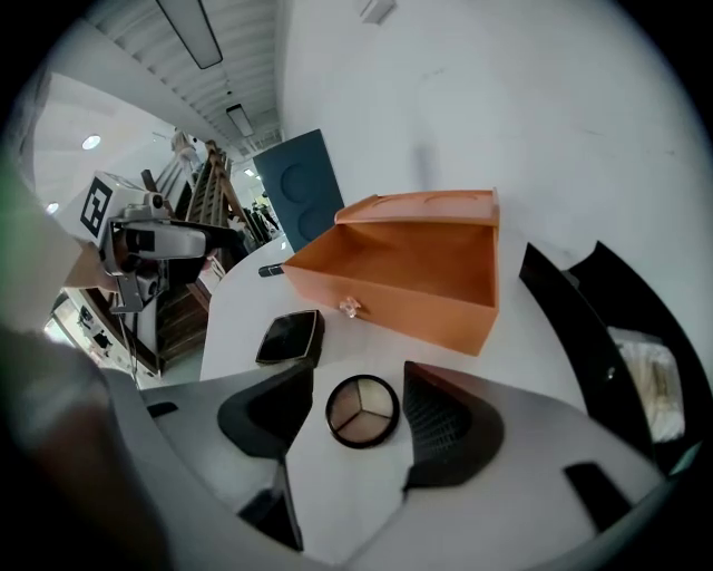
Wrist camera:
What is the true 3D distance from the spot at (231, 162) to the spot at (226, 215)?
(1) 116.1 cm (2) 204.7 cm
2
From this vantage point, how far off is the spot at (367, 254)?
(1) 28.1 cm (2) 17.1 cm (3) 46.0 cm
1
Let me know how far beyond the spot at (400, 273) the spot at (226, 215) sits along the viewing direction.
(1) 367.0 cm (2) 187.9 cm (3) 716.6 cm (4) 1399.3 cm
2
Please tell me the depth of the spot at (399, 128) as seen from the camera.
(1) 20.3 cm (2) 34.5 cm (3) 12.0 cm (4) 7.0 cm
2
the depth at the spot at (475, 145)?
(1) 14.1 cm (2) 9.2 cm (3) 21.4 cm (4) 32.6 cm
3
